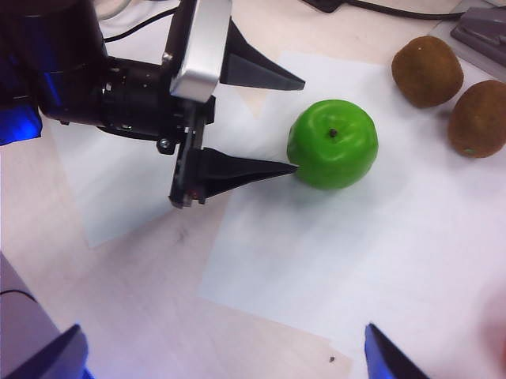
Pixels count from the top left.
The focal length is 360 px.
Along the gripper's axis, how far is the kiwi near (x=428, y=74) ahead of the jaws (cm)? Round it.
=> 29 centimetres
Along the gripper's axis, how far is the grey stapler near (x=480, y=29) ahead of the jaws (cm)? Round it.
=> 36 centimetres
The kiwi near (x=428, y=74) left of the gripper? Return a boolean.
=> false
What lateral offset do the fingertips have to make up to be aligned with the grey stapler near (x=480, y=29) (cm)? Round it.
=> right 24 centimetres
